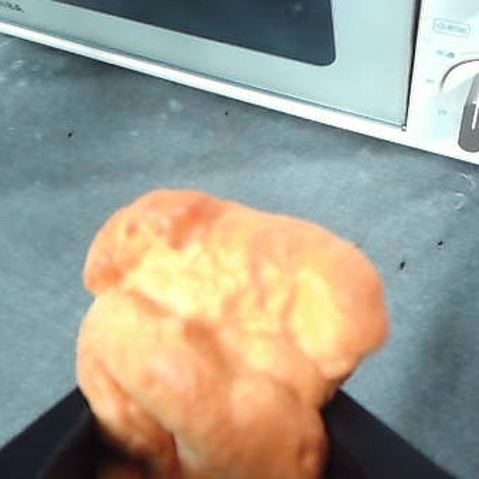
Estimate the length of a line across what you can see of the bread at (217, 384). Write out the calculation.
Real span ~ 4.2 cm
Edge pixels: (78, 384), (340, 384)
Span in the image = 340 - 78 = 262 px
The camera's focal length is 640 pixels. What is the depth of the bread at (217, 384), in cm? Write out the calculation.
Depth = focal length * real span / span in the image = 640 * 4.2 / 262 = 10.3 cm
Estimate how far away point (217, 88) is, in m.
0.360
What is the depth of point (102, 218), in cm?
36.5
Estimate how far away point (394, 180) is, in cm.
33.9
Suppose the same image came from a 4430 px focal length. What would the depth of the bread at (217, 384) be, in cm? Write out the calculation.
Depth = focal length * real span / span in the image = 4430 * 4.2 / 262 = 71.0 cm
